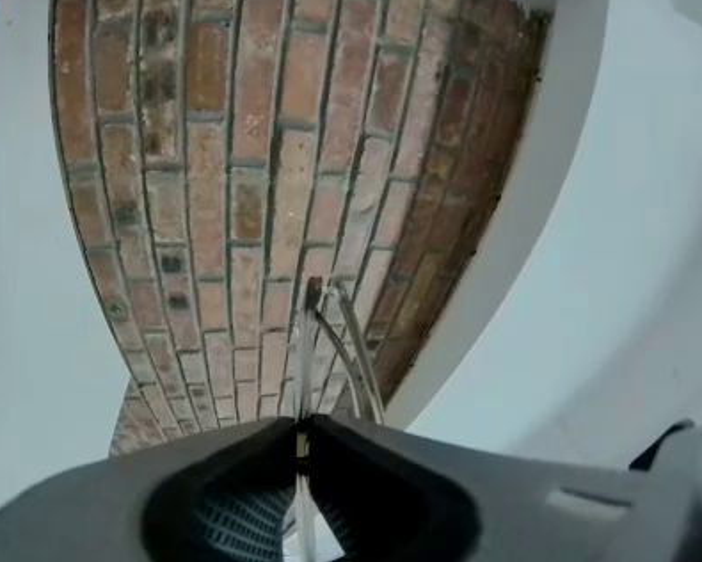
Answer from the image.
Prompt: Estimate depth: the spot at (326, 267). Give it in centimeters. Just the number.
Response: 47.1

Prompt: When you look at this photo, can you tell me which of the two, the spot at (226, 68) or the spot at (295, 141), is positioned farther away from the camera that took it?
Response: spot at (295, 141)

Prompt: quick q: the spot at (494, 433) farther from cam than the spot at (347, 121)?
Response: Yep

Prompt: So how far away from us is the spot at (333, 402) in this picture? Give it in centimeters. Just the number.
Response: 79.7

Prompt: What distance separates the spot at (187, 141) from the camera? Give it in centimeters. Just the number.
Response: 28.4

